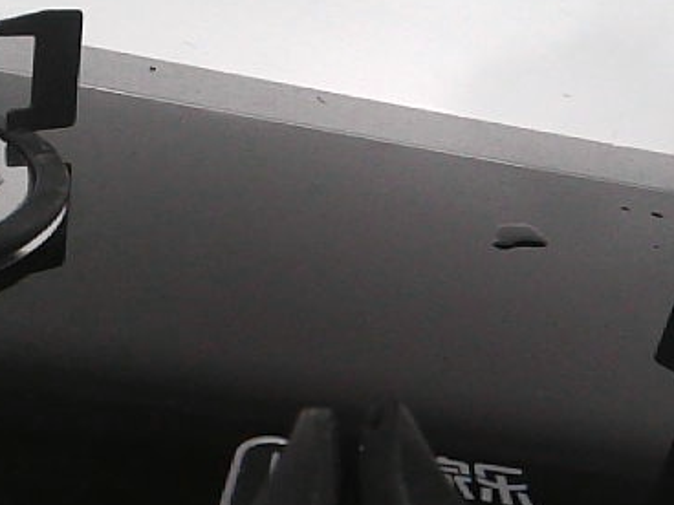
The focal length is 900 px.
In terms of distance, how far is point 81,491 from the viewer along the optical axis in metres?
0.22

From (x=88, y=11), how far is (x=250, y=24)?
0.315 ft

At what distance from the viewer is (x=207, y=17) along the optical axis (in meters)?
0.55

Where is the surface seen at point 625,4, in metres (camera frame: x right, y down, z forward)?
(0.177, -0.152, 0.547)

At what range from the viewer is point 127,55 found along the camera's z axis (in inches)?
21.74

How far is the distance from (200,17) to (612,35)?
254 millimetres

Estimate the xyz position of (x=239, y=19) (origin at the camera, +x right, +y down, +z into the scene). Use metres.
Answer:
(-0.060, -0.142, 0.546)

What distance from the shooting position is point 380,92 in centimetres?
56.9

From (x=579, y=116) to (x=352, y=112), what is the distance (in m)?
0.15

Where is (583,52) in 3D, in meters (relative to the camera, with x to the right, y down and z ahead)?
(0.154, -0.126, 0.559)

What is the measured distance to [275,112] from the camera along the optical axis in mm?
508

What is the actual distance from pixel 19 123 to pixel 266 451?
10.65 inches

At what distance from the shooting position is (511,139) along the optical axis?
54.8cm

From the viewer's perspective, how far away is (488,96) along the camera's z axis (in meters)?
0.57

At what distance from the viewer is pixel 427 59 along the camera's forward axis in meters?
0.56

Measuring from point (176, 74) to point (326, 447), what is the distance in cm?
46.6

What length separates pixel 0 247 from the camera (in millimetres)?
301
